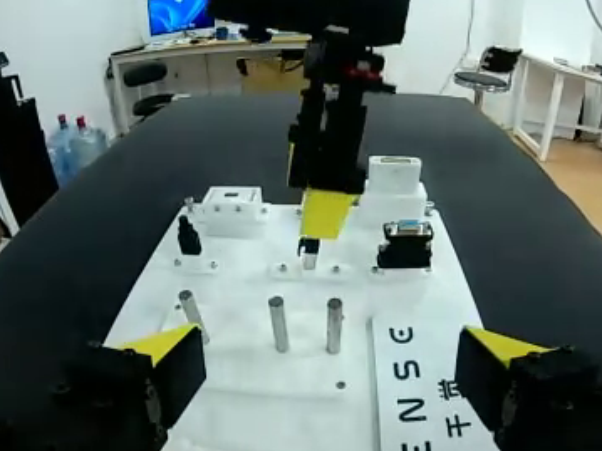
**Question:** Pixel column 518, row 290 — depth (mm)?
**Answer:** 233 mm

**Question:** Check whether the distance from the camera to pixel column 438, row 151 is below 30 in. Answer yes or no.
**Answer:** Yes

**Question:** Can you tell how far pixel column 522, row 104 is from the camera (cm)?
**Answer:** 233.1 cm

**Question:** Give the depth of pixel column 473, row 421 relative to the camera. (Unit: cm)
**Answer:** 15.1 cm

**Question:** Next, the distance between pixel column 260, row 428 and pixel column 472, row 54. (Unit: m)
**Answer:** 3.198 m

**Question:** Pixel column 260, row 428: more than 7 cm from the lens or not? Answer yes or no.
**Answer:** Yes

